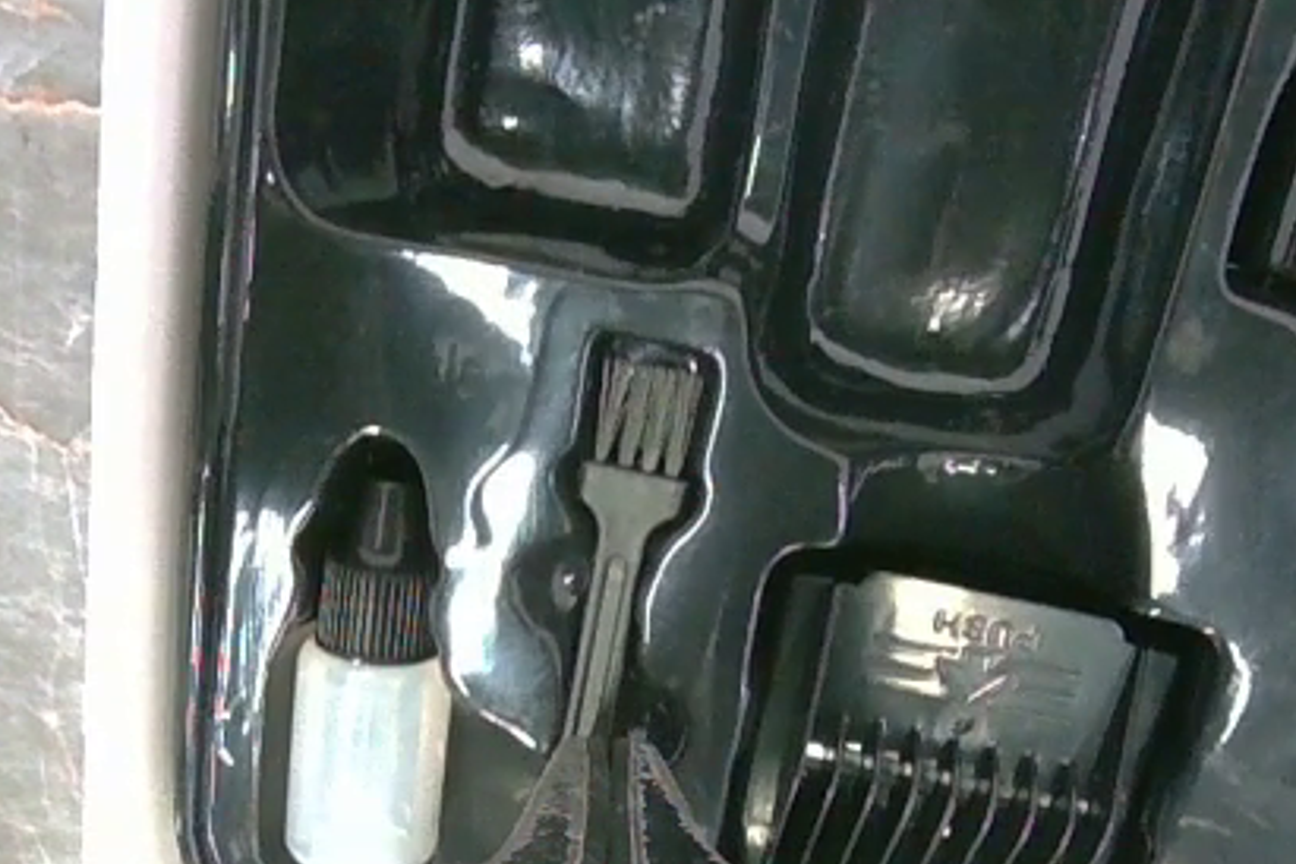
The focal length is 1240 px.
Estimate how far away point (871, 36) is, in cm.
15.7
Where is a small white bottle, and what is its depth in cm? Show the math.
Pixel: (370, 704)
Edges: (298, 675), (446, 688)
Size in pixels = sqrt((446 - 298)^2 + (688 - 675)^2) = 149 px
Real size ≈ 1.9 cm
Depth = focal length * real size / size in pixels = 1240 * 1.9 / 149 = 15.8 cm
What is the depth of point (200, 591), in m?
0.156
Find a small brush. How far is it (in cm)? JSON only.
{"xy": [638, 471], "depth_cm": 14.5}
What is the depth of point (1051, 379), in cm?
15.8
